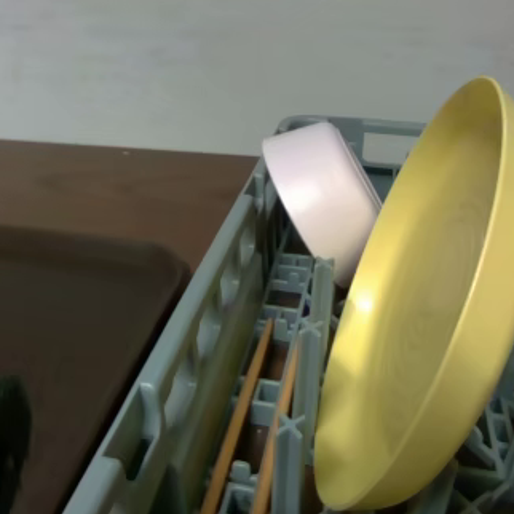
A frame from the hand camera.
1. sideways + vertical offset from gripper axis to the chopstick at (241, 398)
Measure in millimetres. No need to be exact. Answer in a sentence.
To center the chopstick at (241, 398) on the tool axis, the gripper moves 19 millimeters to the left and 135 millimeters down.
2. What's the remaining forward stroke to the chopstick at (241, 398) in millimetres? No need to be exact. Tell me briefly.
Around 149 millimeters to go.
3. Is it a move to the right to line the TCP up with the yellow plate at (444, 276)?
Yes
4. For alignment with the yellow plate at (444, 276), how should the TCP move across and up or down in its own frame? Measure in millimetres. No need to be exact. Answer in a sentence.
It's 81 millimeters to the right and 55 millimeters down in the gripper's frame.
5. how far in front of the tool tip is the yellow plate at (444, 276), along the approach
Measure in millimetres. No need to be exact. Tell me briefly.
146 millimeters.
